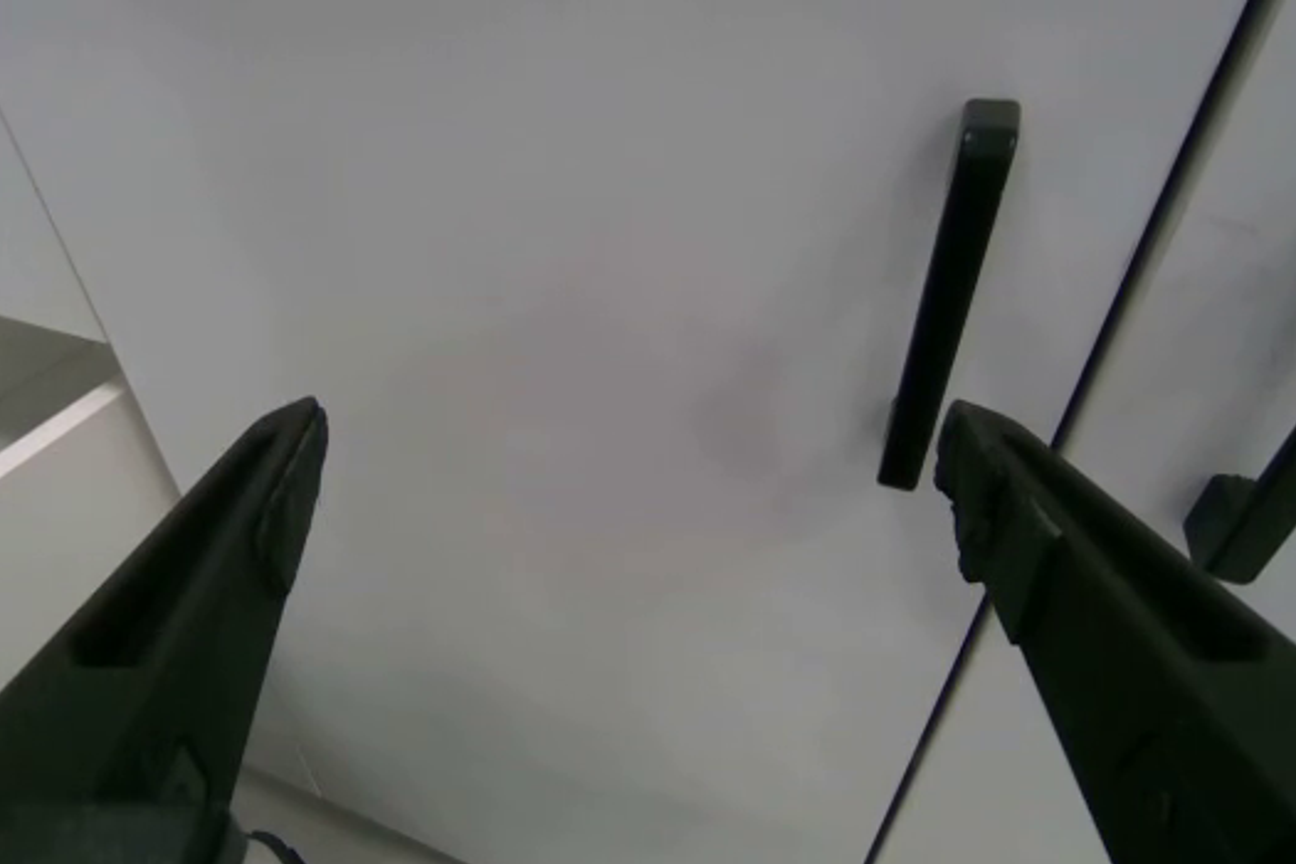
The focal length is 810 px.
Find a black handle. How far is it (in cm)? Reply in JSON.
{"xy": [988, 132], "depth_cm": 17.7}
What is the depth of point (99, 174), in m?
0.316
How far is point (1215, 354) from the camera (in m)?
0.192
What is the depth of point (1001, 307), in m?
0.208
